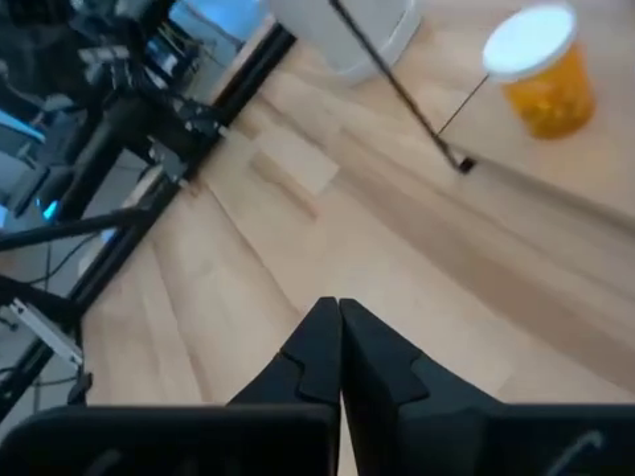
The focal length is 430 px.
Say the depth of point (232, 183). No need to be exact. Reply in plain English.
Measured from the camera, point (232, 183) is 61cm away.

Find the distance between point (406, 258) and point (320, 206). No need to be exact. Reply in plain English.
The distance of point (406, 258) from point (320, 206) is about 13cm.

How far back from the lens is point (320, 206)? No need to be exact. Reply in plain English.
In this image, the depth of point (320, 206) is roughly 45cm.

